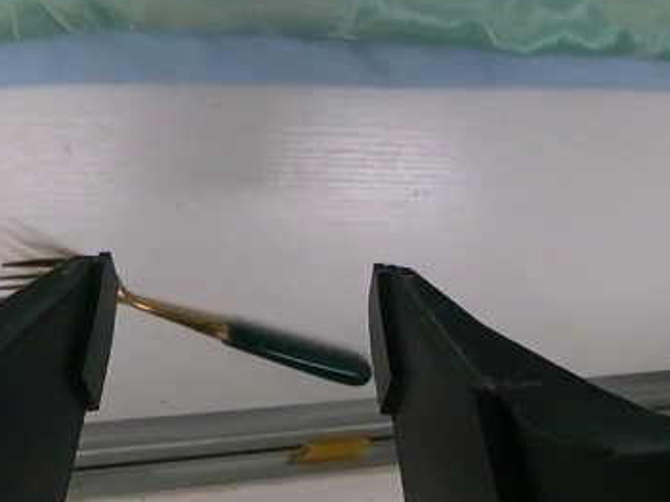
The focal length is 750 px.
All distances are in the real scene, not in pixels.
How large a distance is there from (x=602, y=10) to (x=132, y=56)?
0.190 metres

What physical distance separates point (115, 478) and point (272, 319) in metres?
0.117

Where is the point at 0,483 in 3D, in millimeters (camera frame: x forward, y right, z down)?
(95, -43, 30)

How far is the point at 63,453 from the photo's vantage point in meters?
0.124

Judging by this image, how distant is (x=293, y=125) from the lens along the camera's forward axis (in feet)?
1.022

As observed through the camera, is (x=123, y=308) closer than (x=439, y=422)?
No

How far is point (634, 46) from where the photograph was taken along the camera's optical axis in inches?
12.66

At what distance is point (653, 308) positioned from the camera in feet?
1.438

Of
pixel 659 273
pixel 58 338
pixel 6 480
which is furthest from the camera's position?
pixel 659 273

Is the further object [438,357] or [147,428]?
[147,428]

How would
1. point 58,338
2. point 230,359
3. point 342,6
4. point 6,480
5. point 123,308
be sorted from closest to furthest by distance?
point 6,480, point 58,338, point 342,6, point 123,308, point 230,359

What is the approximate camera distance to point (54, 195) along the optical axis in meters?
0.295

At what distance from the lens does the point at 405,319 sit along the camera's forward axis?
124 mm

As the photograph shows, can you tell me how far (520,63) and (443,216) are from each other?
0.079m

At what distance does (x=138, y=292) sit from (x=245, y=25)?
5.08 inches

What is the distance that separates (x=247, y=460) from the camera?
400 mm

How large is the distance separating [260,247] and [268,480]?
0.143 m

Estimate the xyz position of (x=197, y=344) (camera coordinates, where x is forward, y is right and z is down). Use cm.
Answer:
(35.5, -6.5, 4.4)

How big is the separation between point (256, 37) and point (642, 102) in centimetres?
19.3

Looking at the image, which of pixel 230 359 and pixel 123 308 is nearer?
pixel 123 308

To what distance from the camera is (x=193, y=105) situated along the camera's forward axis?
0.964 ft

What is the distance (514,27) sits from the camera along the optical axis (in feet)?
0.980

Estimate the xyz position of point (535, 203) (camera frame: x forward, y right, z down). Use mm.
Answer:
(374, 97, -24)
